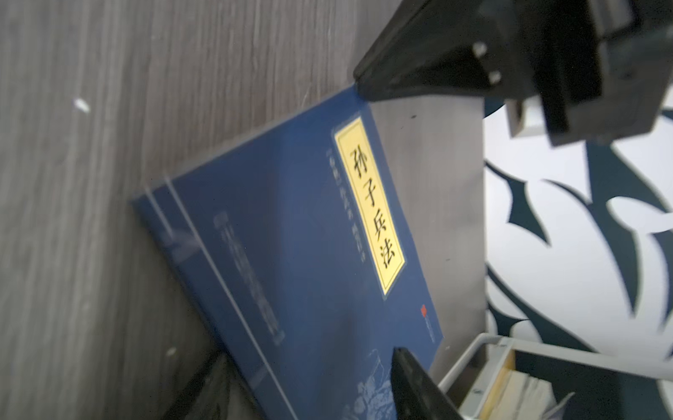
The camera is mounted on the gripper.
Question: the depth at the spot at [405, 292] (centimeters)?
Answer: Along the camera's viewing axis, the spot at [405, 292] is 17.9 cm out.

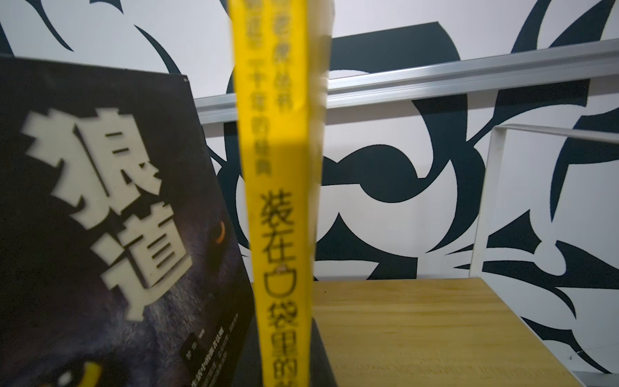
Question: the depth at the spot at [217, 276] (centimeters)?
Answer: Along the camera's viewing axis, the spot at [217, 276] is 16.7 cm out.

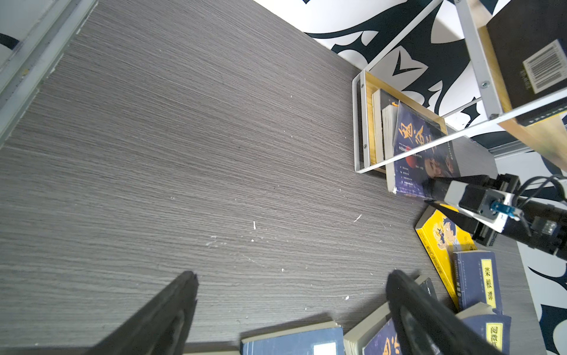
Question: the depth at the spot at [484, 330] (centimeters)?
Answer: Along the camera's viewing axis, the spot at [484, 330] is 36.3 cm out.

